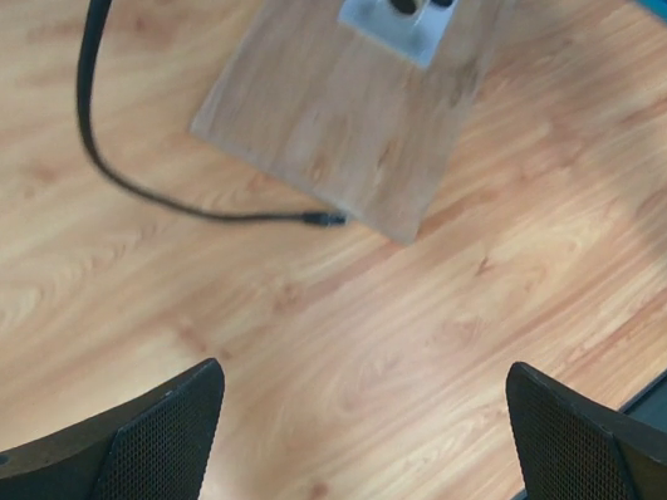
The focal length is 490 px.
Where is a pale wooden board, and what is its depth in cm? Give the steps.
Location: (315, 103)
Edges: (253, 28), (460, 123)
Span in the image = √((460 - 253)² + (123 - 28)²) = 228 px
Actual span ≈ 21.6 cm
Distance from the camera = focal length · actual span / span in the image = 490 · 21.6 / 228 = 46.4 cm
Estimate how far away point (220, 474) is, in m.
0.402
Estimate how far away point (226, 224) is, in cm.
43.0
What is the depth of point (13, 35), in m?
0.405
